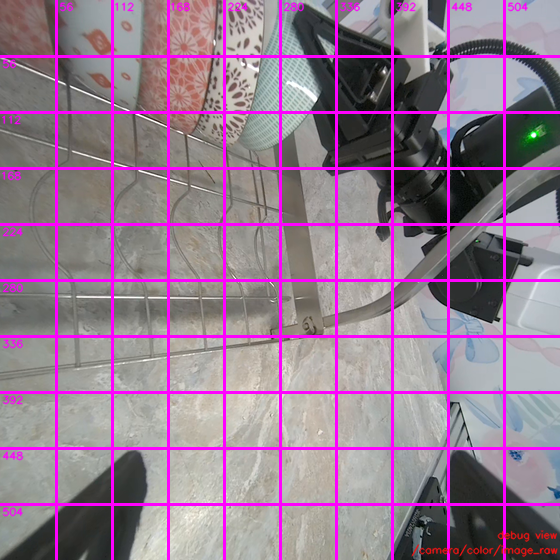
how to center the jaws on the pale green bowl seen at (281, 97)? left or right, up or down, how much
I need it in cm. Left by 1.0cm; up by 10.0cm
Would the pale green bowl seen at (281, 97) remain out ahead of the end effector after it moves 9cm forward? Yes
